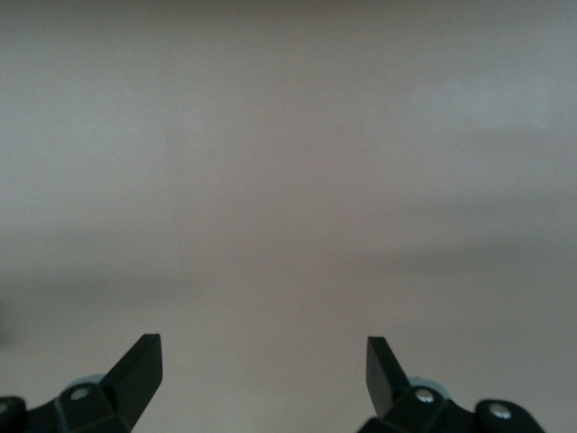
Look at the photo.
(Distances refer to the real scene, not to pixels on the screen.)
<question>What distance is there between pixel column 20, row 373 and pixel column 519, row 254?</question>
<answer>83.1 cm</answer>
<question>Check: pixel column 547, row 413 nearer than 26 cm to camera?</question>
<answer>no</answer>
<question>More than 30 cm between the camera and pixel column 20, row 373?</question>
<answer>yes</answer>
<question>depth from camera for pixel column 355, row 114</question>
<answer>49.1 cm</answer>
